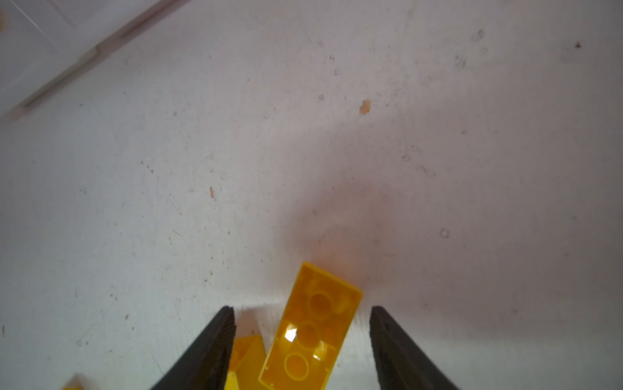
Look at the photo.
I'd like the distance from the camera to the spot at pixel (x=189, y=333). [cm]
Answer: 15.0 cm
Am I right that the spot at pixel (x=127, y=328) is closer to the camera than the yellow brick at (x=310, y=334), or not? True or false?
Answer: False
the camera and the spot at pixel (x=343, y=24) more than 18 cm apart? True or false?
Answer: False
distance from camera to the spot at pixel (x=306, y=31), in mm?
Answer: 135 mm
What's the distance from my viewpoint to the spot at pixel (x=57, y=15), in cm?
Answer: 13.0 cm
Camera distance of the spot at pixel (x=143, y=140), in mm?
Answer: 163 mm
